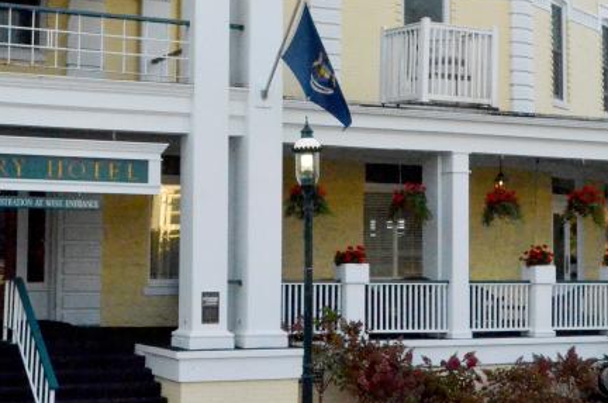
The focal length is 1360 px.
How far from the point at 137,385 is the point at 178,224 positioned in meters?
4.41

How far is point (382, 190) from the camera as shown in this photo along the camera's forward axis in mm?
23277

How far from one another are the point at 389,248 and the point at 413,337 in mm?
3475

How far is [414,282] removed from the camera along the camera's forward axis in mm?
19951

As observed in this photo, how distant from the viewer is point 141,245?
68.2ft

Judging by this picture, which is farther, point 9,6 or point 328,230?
point 328,230

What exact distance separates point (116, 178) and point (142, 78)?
8.41 ft

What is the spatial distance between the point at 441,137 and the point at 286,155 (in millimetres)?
2848

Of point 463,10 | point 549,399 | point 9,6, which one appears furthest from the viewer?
point 463,10

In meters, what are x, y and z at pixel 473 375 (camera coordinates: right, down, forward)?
(2.36, 2.41, 19.22)

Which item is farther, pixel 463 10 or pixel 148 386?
pixel 463 10

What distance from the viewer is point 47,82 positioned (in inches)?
651

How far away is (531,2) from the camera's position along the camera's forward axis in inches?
965

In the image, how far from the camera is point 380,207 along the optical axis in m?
23.4

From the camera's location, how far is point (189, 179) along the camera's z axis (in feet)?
57.2

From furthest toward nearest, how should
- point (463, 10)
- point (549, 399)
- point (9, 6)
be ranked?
point (463, 10) → point (549, 399) → point (9, 6)

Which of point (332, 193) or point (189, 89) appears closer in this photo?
point (189, 89)

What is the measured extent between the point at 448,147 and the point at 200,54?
4517 millimetres

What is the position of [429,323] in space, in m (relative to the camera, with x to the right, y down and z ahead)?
(1.83, 1.76, 20.01)

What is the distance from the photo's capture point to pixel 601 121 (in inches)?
836

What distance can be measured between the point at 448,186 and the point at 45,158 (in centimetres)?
652

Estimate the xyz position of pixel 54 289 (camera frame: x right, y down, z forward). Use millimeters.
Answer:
(-3727, 1312, 20233)

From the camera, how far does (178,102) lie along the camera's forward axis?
56.9 ft
